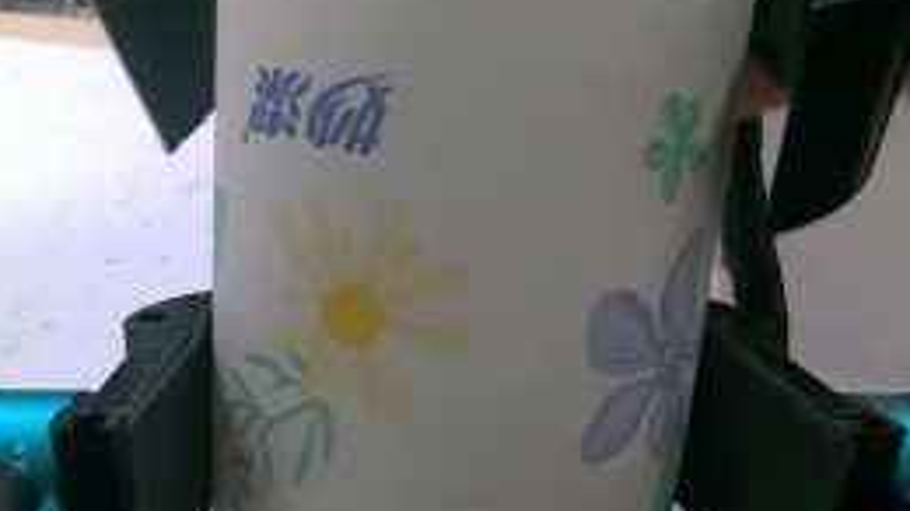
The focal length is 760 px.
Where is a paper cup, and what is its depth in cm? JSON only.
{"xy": [477, 68], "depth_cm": 6.5}
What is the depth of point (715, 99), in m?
0.072
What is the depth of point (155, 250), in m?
0.297
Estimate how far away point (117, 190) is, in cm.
33.3
